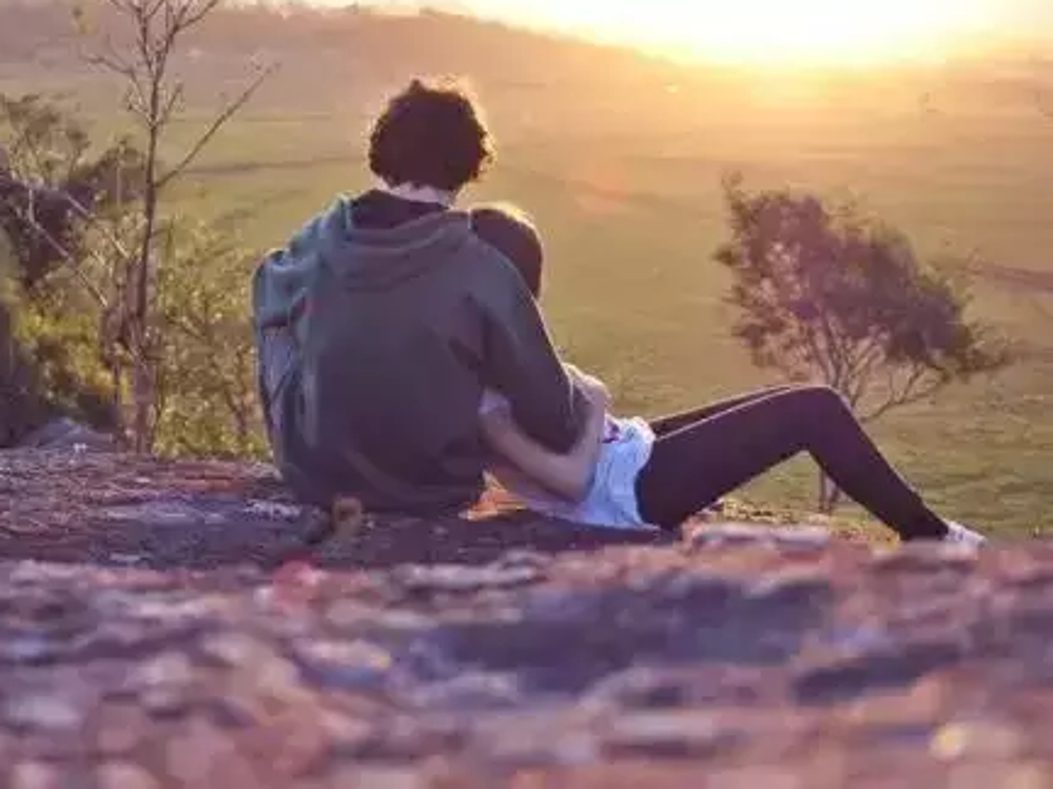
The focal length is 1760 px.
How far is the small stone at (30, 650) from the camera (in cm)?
234.8
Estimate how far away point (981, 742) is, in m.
1.792
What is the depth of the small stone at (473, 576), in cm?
264.3
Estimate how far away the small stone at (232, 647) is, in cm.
227.7
